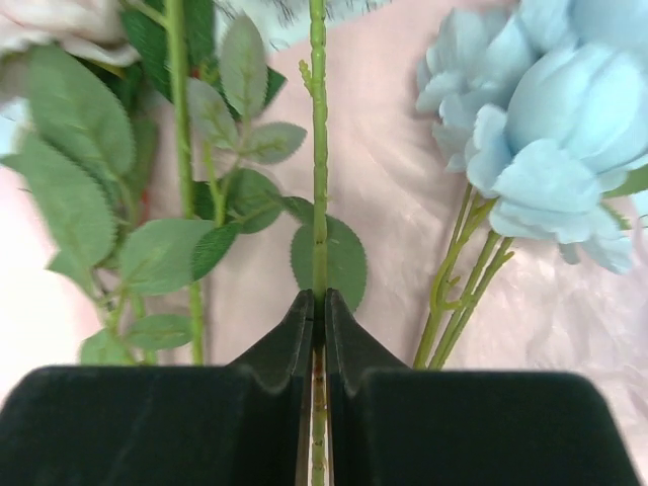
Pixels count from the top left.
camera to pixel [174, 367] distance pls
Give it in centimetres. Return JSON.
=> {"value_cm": 3.5}
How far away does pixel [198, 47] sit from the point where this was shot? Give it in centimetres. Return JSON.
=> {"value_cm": 17.7}
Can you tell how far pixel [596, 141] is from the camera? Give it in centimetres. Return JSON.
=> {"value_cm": 11.4}
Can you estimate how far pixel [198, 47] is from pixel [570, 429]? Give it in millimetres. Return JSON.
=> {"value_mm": 195}
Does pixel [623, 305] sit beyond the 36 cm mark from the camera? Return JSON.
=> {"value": false}
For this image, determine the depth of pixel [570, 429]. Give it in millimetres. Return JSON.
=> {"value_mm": 31}
